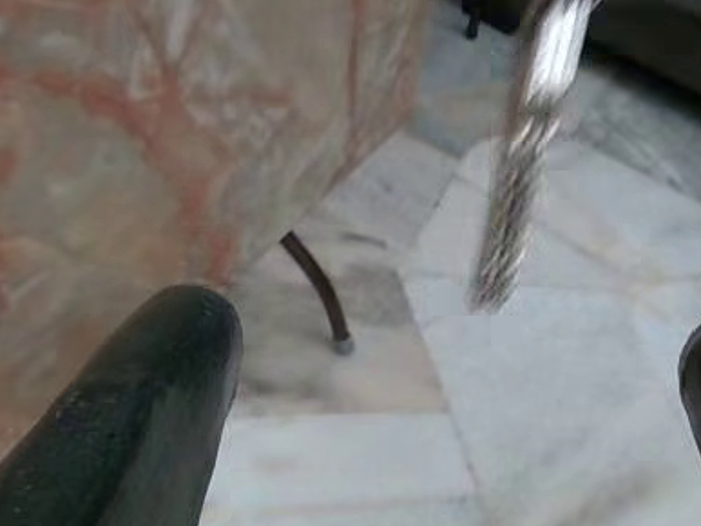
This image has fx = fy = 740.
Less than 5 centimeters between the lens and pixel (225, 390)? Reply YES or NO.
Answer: NO
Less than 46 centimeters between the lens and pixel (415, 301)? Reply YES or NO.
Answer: NO
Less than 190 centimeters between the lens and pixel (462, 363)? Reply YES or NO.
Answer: YES
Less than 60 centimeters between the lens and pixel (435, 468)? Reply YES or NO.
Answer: NO
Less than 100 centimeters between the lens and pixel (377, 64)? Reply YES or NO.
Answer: YES
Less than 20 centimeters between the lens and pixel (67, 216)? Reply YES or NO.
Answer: NO
